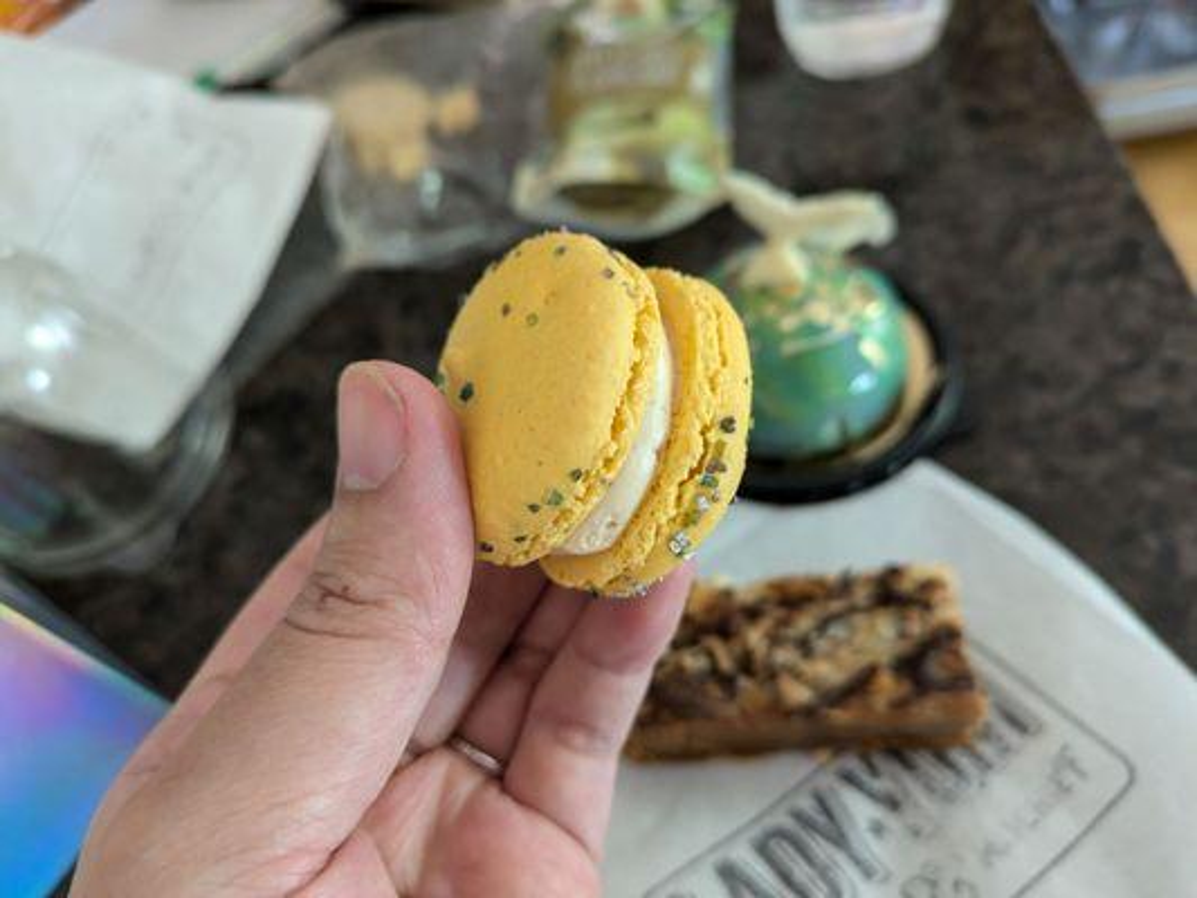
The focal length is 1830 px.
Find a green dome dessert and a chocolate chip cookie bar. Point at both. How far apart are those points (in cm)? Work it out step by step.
Green dome dessert: at (816, 319), depth ≈ 55.8 cm
Chocolate chip cookie bar: at (816, 670), depth ≈ 51.5 cm
Offset across the image ≈ 10.2 cm
Depth offset = 55.8 − 51.5 = 4.3 cm
Distance = √(offset across the image² + depth offset²) = √(10.2² + 4.3²) = 11.1 cm
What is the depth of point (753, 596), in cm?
53.5
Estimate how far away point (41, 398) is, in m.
0.605
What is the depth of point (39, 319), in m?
0.611
